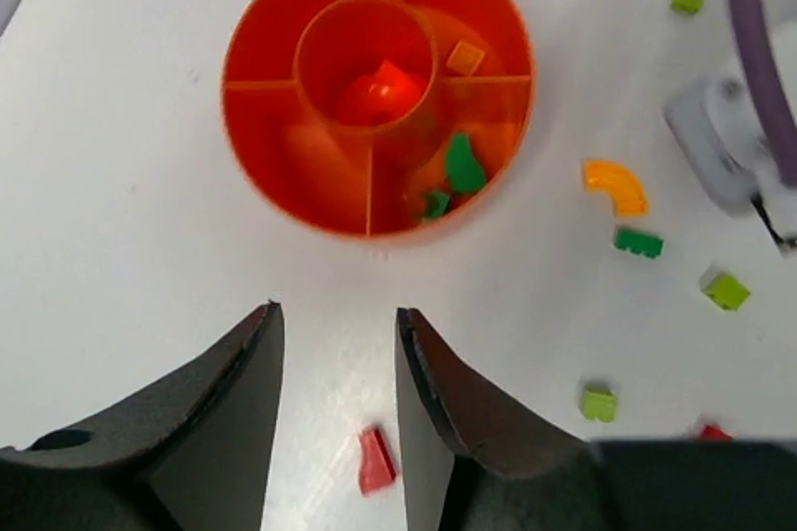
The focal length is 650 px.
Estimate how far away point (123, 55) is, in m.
0.433
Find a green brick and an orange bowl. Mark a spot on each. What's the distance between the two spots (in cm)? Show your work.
Green brick: pixel (628, 240), depth ≈ 36.3 cm
Orange bowl: pixel (385, 45), depth ≈ 33.0 cm
Offset across the image ≈ 16.9 cm
Depth offset = 36.3 - 33.0 = 3.3 cm
Straight-line distance = sqrt(offset across the image^2 + depth offset^2) = sqrt(16.9^2 + 3.3^2) = 17.2 cm
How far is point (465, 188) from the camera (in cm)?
34.0
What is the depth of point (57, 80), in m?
0.439
